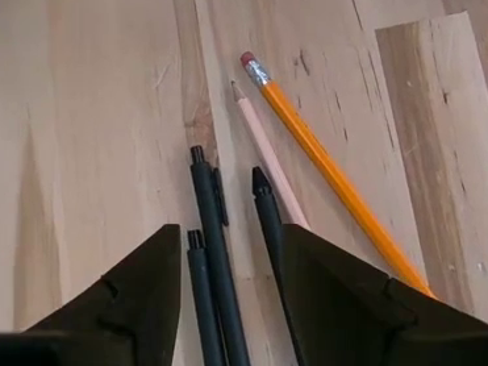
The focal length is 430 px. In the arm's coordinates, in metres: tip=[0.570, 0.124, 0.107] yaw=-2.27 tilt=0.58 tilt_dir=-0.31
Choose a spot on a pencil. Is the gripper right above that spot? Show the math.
Pencil: at (336, 178)
Going straight down, the gripper lands at: (269, 241)
Gap right in the image ≈ 0.032 m
Gap up in the image ≈ 0.030 m
Image right, in the arm's axes = (cos(yaw), sin(yaw)) = (cos(-2.27), sin(-2.27)) = (-0.644, -0.765)
Image up, in the arm's axes = (-sin(yaw), cos(yaw)) = (0.765, -0.644)
Move = gap right · image right + gap up · image up = 0.032 · (-0.644, -0.765) + 0.030 · (0.765, -0.644) = (0.002, -0.044) m
Goal = tip + move = (0.570, 0.124) + (0.002, -0.044) = (0.572, 0.080) m
Distance to move = √(0.002² + (-0.044)²) = 0.044 m
Lined up (within 0.02 m)? 0.044 ≥ 0.02, so no
